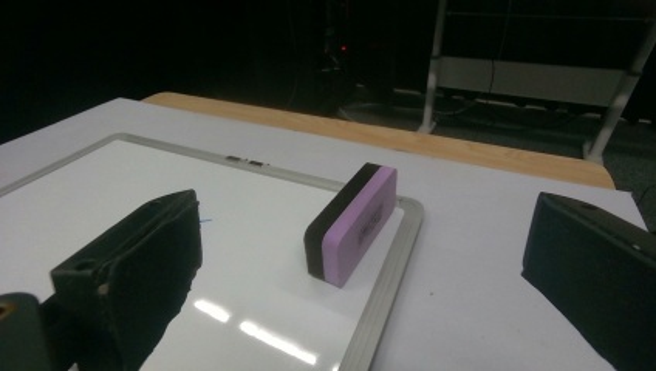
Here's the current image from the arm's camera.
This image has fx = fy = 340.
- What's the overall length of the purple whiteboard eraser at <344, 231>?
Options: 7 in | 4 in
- 4 in
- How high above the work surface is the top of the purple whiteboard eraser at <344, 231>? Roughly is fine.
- 2 in
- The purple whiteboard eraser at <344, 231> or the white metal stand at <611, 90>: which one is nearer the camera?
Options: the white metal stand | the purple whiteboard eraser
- the purple whiteboard eraser
